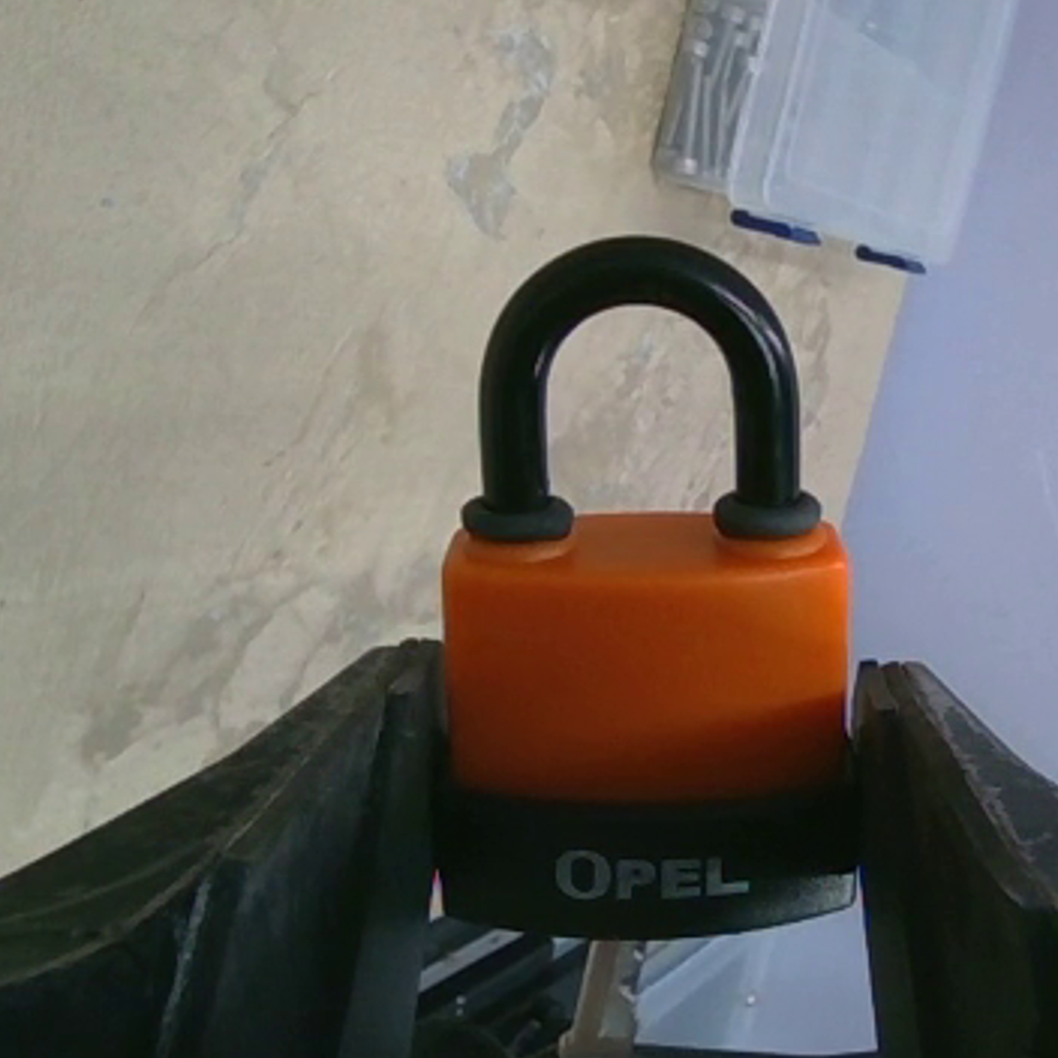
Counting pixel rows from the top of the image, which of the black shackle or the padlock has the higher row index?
The padlock.
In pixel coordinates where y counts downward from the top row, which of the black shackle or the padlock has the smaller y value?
The black shackle.
